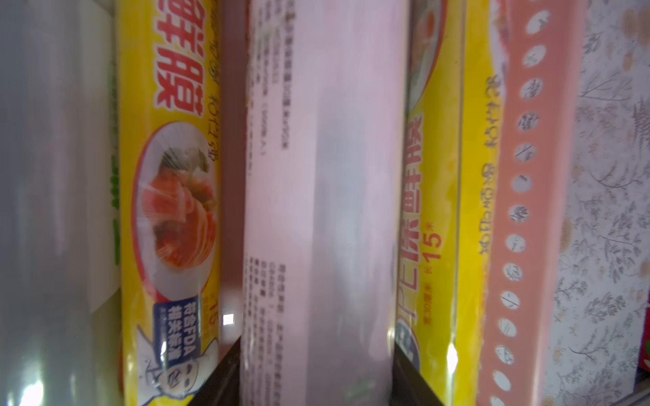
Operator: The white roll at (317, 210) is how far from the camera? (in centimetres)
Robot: about 6.3 centimetres
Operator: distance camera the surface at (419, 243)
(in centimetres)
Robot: about 11.3 centimetres
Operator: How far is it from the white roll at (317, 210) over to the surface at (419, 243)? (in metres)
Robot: about 0.073 metres
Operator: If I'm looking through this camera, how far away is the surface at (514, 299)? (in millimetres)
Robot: about 122 millimetres
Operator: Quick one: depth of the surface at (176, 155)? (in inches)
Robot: about 3.6 inches
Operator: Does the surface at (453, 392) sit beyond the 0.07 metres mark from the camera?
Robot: yes
